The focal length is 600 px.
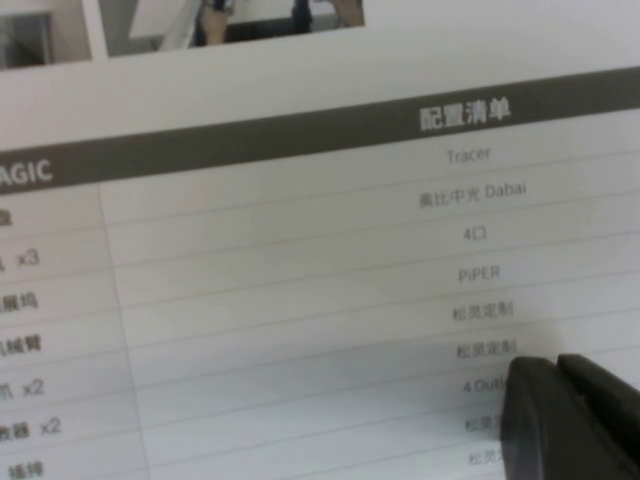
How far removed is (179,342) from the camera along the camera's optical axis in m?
0.119

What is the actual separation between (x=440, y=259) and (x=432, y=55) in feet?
0.132

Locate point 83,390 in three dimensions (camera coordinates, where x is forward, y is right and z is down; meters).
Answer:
(0.119, -0.046, 0.028)

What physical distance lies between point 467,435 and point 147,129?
0.294ft

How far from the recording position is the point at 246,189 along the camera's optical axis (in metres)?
0.117

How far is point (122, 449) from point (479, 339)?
0.247 ft

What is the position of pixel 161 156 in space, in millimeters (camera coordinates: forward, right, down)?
(116, -30, -18)

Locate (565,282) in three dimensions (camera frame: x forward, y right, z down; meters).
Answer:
(0.126, 0.051, 0.007)

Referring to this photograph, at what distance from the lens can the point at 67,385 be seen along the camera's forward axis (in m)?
0.119

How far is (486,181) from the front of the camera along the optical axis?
12.1 centimetres

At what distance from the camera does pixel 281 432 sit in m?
0.123

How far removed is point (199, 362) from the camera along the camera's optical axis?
0.119 metres

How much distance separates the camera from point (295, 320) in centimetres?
12.0

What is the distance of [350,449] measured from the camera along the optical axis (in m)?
0.126

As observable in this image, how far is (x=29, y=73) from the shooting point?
113 millimetres

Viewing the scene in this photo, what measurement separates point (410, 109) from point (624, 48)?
0.046 meters

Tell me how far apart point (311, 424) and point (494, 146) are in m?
0.067
